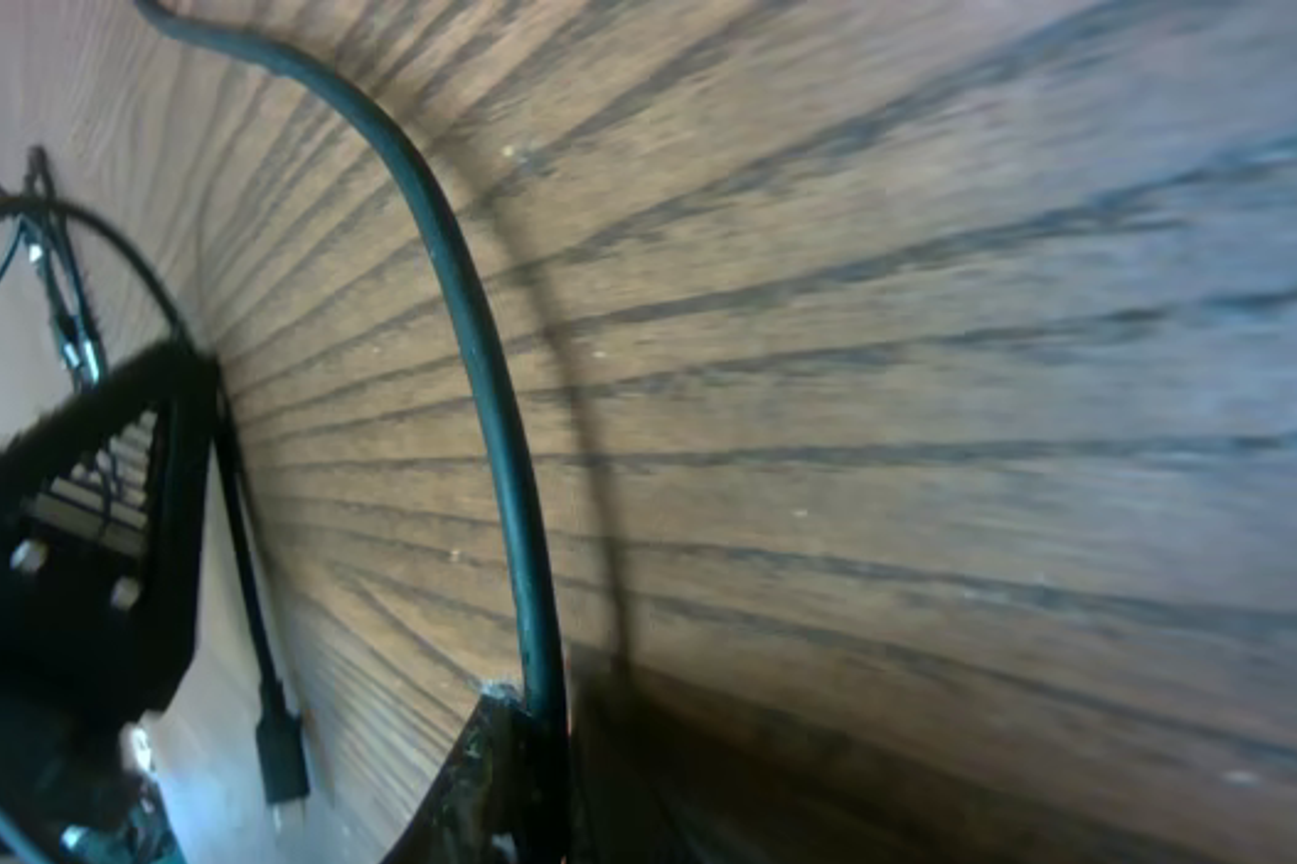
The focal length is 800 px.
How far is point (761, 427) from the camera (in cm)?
6.7
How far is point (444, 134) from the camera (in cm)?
9.7
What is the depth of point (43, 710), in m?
0.164
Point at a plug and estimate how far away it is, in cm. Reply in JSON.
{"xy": [279, 734], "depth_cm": 23.1}
